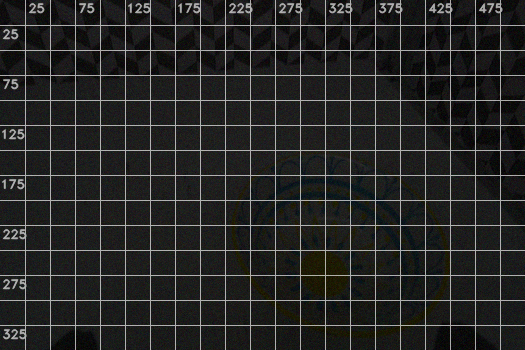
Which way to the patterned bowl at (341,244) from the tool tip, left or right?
Going by the photo, right.
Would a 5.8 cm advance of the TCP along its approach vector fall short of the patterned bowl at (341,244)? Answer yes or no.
yes
